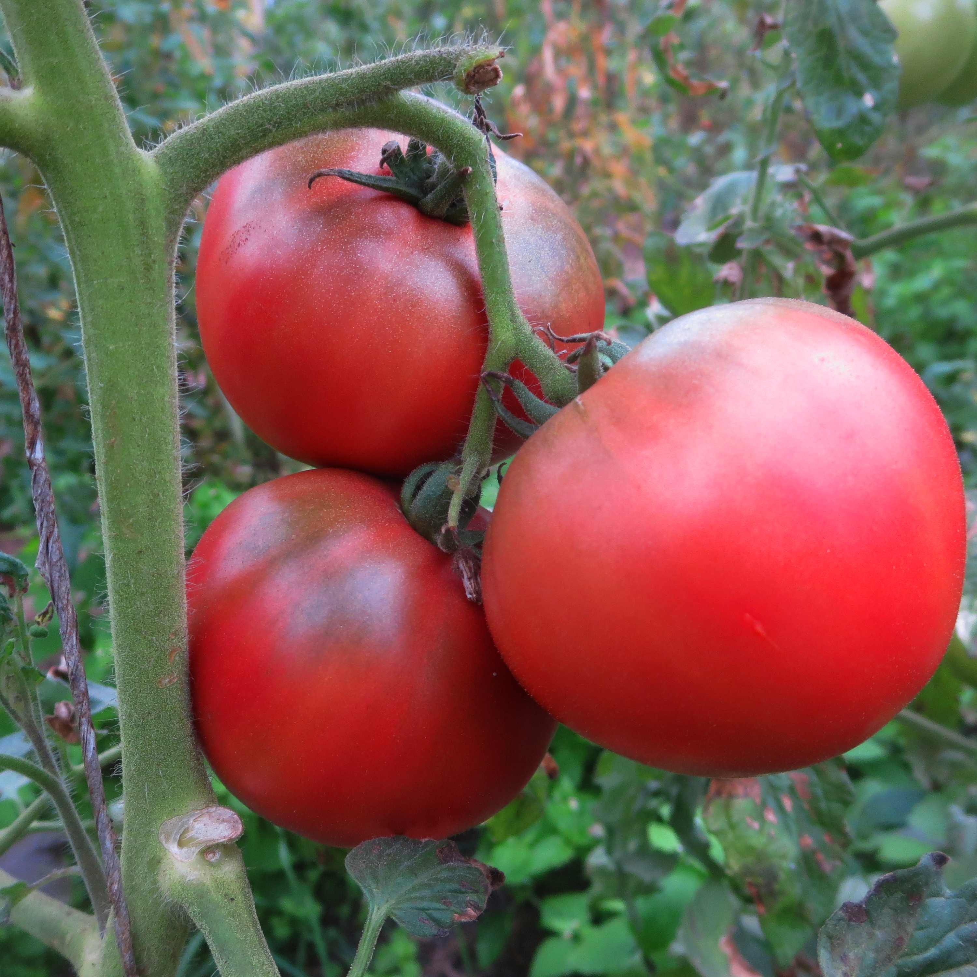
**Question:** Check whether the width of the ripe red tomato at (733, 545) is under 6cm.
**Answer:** no

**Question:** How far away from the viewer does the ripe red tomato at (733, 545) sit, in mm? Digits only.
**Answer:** 219

